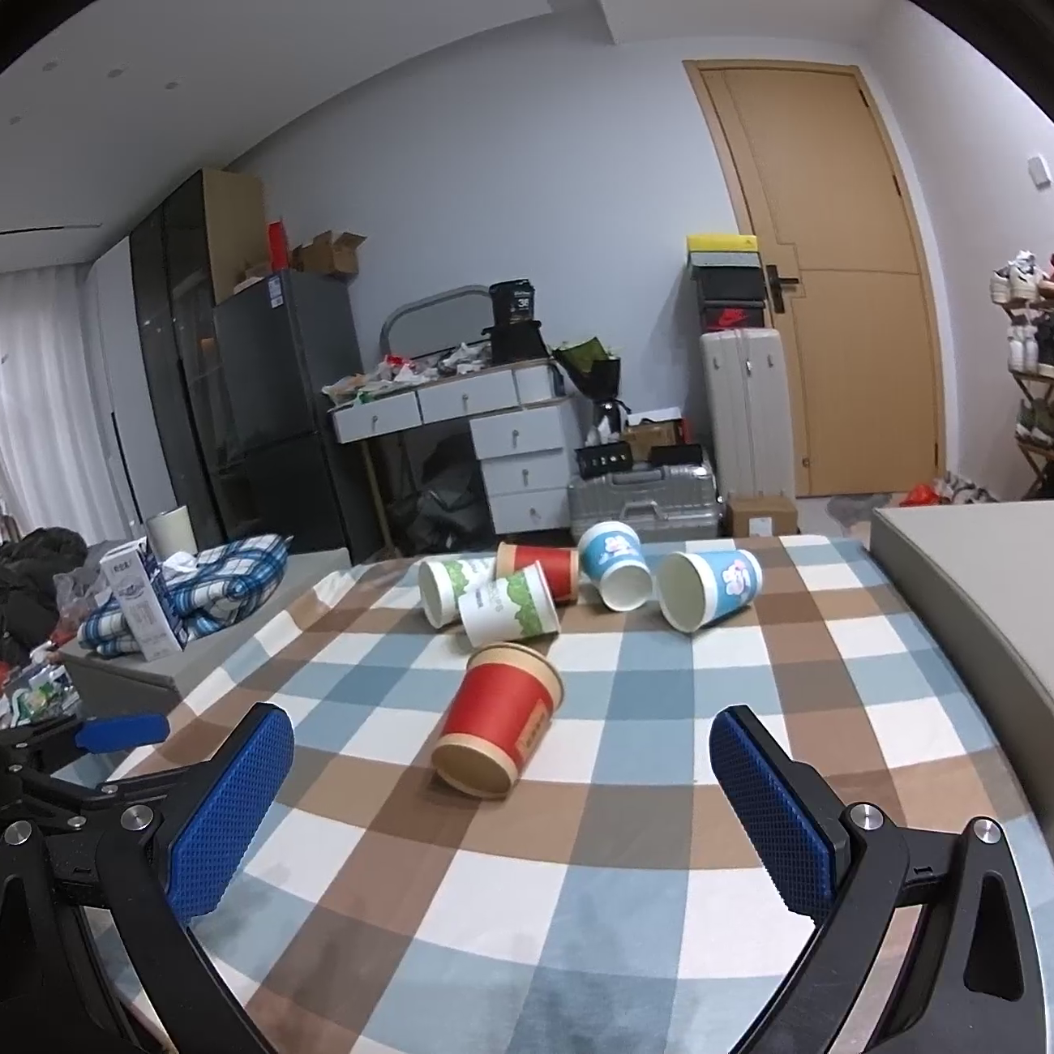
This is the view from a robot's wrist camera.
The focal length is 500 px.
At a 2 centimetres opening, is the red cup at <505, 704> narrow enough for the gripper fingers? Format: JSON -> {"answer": false}
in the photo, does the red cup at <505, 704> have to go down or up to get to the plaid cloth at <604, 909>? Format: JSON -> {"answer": "down"}
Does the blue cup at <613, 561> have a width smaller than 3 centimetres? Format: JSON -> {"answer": false}
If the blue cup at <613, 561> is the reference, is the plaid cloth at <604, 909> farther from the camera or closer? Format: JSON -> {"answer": "closer"}
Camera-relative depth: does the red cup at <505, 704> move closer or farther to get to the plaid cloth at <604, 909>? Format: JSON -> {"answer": "closer"}
